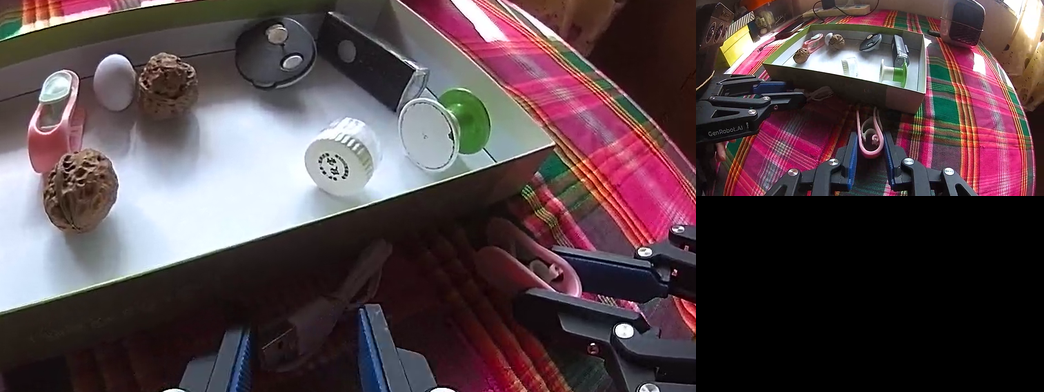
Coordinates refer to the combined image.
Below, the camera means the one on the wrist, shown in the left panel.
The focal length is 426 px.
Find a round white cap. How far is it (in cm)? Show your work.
Position in the image: (335, 163)
Opposite edges: (317, 186), (372, 130)
Span in pixels = √((372 − 317)² + (186 − 130)²) = 78 px
Actual span ≈ 3.1 cm
Distance = focal length × actual span ÷ span in pixels = 426 × 3.1 ÷ 78 = 16.9 cm
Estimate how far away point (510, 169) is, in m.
0.164
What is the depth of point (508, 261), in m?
0.152
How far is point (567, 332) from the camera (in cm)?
12.6
